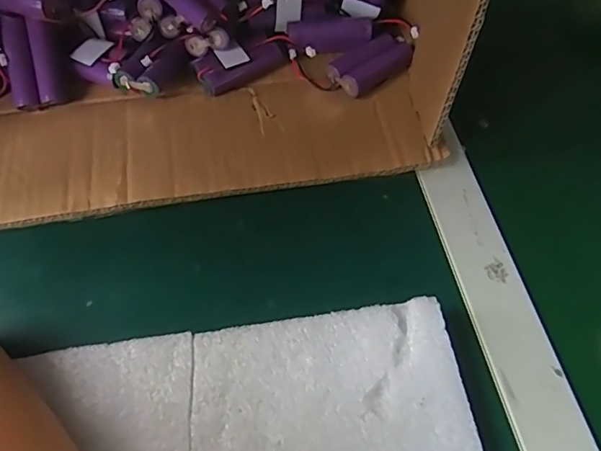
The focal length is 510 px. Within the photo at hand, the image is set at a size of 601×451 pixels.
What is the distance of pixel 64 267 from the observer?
317 millimetres

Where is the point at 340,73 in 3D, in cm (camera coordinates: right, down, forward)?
(3.1, -11.7, 39.1)

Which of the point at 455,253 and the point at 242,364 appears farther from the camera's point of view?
the point at 455,253

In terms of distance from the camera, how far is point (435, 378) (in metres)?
0.269

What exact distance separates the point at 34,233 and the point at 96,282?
0.198 feet

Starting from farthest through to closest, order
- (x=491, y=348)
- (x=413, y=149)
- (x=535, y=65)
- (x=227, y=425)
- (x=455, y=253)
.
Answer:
(x=535, y=65) > (x=413, y=149) > (x=455, y=253) > (x=491, y=348) > (x=227, y=425)

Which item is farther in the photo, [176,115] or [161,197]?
[176,115]

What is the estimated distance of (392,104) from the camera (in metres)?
0.392

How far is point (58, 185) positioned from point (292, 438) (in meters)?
0.226

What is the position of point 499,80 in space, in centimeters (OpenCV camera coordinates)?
(24.4, -17.8, 62.4)

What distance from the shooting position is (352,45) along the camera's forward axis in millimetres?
403

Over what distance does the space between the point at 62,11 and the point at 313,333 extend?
0.979ft

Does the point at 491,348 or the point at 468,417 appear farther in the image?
the point at 491,348

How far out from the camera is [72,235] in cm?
33.0

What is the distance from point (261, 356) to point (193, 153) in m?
0.154

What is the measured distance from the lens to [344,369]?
275mm

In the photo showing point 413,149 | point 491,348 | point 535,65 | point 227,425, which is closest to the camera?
point 227,425

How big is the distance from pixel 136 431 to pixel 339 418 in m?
0.102

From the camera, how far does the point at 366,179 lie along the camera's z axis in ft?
1.176

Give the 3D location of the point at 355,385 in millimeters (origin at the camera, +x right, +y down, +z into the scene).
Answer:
(29, 84, 270)

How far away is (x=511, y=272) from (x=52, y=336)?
0.280 metres

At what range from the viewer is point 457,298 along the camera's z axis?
12.30 inches

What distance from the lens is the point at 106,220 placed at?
335mm
